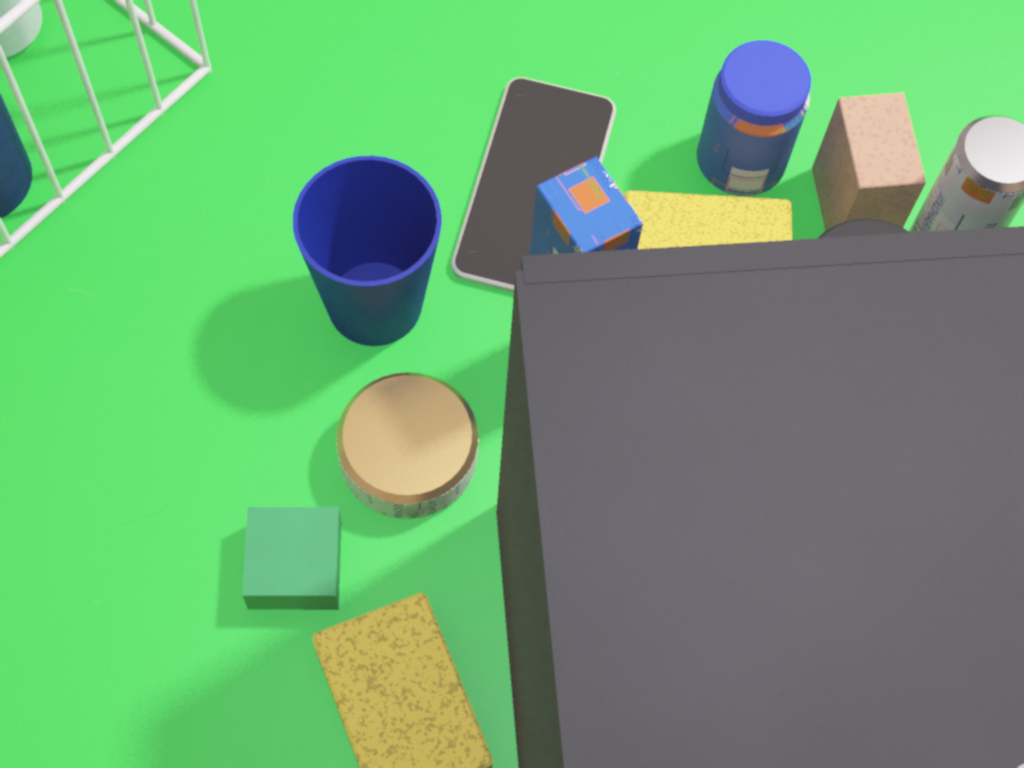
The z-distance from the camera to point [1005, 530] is 67.5 centimetres.
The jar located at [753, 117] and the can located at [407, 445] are 29.2 centimetres apart.
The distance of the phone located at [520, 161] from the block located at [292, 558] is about 31.4 centimetres.
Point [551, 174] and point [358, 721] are 38.5 centimetres apart.
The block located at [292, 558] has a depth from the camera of 95.7 centimetres.
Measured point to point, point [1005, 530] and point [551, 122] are 52.3 centimetres apart.
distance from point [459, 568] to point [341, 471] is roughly 9.5 centimetres
